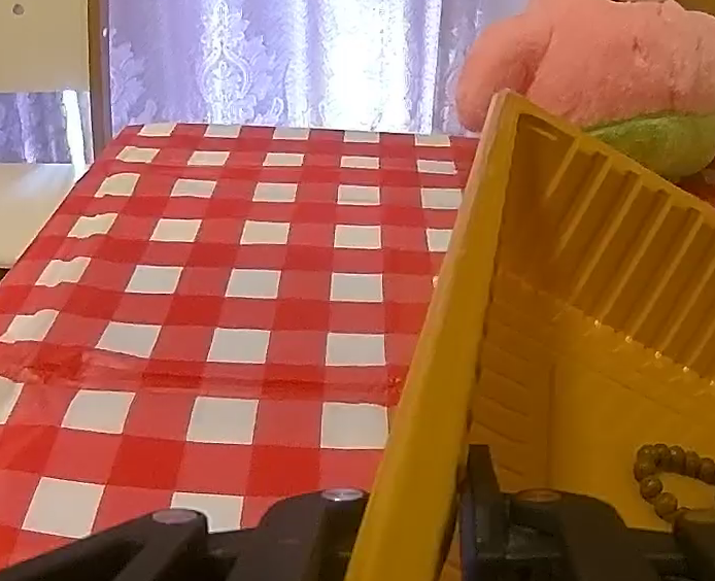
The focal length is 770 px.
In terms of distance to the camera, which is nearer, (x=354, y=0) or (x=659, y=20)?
(x=659, y=20)

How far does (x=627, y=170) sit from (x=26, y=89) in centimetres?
136.5

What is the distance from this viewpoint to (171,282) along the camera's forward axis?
1.334ft

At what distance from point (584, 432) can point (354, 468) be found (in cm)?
9.0

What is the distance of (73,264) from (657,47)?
37.6cm

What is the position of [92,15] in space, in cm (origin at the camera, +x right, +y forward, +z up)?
(-49.6, 128.9, 49.3)

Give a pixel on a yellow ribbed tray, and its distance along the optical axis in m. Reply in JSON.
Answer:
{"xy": [674, 321], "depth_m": 0.320}

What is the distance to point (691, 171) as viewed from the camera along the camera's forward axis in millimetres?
502

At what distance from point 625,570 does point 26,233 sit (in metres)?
1.266

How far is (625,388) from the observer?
11.53 inches

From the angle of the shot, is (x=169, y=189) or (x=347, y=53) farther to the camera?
(x=347, y=53)

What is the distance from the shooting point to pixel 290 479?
288 millimetres

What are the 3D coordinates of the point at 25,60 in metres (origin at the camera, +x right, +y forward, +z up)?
(-0.648, 1.339, 0.433)

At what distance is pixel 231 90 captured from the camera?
1.454 meters

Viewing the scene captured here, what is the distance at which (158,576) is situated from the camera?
79mm

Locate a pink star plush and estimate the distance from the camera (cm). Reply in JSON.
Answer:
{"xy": [612, 33], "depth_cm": 44.5}

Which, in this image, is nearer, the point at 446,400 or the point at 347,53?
the point at 446,400

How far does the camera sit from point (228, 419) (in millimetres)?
316

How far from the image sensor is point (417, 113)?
4.827ft

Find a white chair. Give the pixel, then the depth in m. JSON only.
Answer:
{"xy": [21, 49], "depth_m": 1.327}
